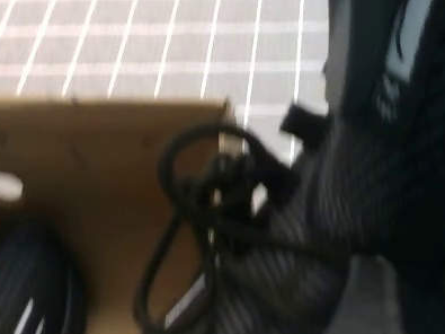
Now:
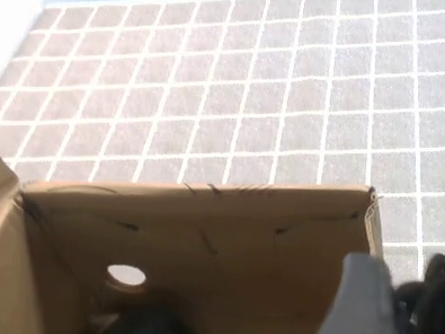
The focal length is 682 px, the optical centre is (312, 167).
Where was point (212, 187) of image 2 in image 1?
[73, 102]
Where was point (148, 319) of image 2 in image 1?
[26, 227]
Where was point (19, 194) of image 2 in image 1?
out of view
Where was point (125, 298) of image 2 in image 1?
[4, 207]
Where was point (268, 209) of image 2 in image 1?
[130, 120]
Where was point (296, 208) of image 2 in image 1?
[157, 119]
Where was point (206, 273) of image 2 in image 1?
[81, 183]
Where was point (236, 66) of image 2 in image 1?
out of view
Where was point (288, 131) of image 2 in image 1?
[176, 45]
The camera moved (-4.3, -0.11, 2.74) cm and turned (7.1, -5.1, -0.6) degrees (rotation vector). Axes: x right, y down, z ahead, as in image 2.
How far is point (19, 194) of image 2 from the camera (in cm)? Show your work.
In image 1: out of view, so can't triangulate
Estimated depth ≈ 37.1 cm
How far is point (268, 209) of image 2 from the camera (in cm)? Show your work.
In image 1: (130, 120)
Lens distortion: small
Corrected for the turn = (130, 120) rotated by (-7.1, 5.1, 0.6) degrees = (194, 203)
Shift in x = 194 - 268 = -74 px
Pixels from centre = 194 - 312 = -118 px
Depth = (focal length · move right - pixels from centre · move ahead) / shift = (682 · (-4.3) - (-118) · 2.74) / (-74) = (-2932.6 - (-323.32)) / (-74) = -2609.28 / (-74) = 35.3 cm
